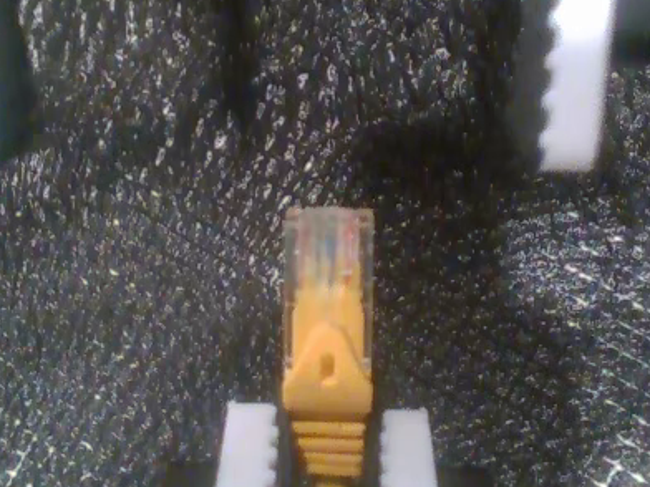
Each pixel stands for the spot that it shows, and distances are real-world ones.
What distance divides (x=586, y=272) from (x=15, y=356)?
0.233m

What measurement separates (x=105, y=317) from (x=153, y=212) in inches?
1.86

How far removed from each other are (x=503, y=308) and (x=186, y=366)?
0.416 feet

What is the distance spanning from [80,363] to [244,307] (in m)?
0.074

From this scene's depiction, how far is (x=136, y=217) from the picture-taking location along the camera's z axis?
1.361ft

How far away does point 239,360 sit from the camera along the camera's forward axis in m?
0.398

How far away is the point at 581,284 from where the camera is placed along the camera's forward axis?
0.378 metres

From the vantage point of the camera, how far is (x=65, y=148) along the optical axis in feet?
1.388

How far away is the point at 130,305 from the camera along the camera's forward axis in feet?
1.357

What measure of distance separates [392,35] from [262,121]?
2.44 inches

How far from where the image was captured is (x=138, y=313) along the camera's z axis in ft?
1.353

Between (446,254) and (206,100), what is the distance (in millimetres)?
116

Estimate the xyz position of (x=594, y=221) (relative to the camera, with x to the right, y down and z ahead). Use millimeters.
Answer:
(101, -8, 380)

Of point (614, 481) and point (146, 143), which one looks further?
point (146, 143)

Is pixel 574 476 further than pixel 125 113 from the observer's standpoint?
No

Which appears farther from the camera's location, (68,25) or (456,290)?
(68,25)

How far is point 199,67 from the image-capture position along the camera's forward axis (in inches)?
16.19

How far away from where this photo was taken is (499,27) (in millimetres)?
391

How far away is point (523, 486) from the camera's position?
1.227ft

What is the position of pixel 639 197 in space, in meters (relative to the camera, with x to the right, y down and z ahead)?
(0.117, -0.017, 0.377)

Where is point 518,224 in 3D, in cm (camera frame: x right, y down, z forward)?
(7.4, -0.7, 38.5)
